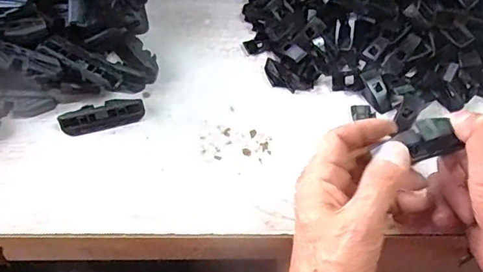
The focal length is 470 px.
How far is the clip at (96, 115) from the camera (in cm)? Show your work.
Edges: (59, 125), (144, 105)
Real size ≈ 7.8 cm
Size in the image = √((144 − 59)² + (125 − 105)²) = 87 px
Depth = focal length × real size / size in the image = 470 × 7.8 / 87 = 42.1 cm
